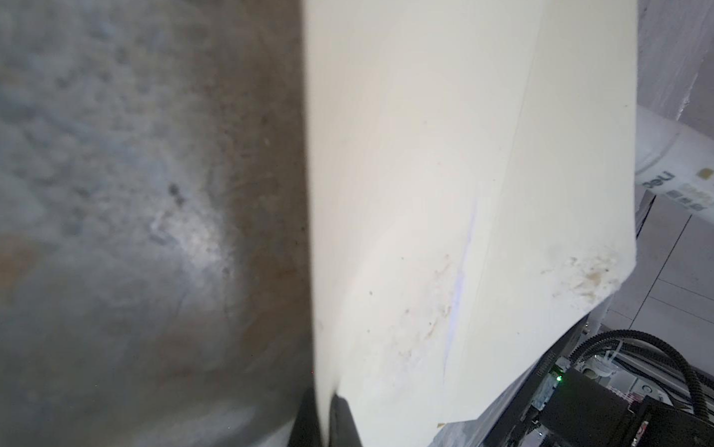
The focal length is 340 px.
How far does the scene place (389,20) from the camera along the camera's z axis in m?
0.06

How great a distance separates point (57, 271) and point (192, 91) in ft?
0.10

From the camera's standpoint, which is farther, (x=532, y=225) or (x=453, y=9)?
(x=532, y=225)

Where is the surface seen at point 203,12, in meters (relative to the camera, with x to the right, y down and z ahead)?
(-0.021, -0.027, 0.042)

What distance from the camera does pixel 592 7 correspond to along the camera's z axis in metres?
0.13

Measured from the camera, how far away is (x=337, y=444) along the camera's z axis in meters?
0.07

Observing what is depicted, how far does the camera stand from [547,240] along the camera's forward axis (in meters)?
0.16

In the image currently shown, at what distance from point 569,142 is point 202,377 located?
15.0cm

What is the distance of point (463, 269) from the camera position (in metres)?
0.14

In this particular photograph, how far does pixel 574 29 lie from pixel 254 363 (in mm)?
141

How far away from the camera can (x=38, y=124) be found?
35 millimetres

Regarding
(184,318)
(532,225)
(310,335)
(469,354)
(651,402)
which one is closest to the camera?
(184,318)

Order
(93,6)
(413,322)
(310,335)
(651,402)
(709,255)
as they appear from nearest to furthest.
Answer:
(93,6) < (310,335) < (413,322) < (651,402) < (709,255)

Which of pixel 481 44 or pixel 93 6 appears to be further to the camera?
pixel 481 44

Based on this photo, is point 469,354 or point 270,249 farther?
point 469,354

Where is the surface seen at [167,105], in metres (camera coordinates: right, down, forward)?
(-0.027, -0.016, 0.044)

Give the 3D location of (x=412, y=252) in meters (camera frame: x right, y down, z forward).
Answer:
(0.016, 0.008, 0.104)

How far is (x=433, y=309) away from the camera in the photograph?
131 mm

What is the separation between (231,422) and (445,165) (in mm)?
83

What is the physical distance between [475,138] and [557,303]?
0.353 feet

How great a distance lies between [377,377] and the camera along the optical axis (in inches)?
4.73

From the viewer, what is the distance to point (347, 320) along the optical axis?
0.09 meters

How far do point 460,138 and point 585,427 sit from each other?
350mm
